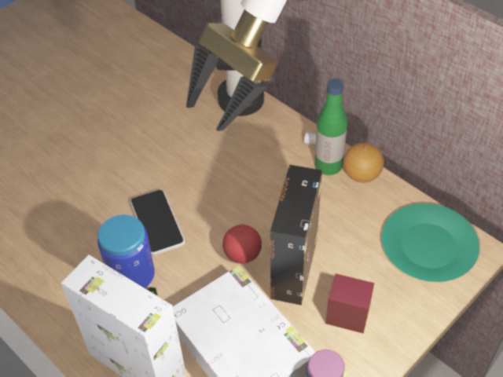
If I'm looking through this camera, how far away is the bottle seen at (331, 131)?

1.46 metres

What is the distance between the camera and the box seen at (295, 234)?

1.21 metres

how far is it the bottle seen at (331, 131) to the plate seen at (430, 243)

0.29 metres

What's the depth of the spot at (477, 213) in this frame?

1.75 metres

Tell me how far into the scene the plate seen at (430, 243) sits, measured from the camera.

1.44 metres

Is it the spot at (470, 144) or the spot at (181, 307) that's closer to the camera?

the spot at (181, 307)

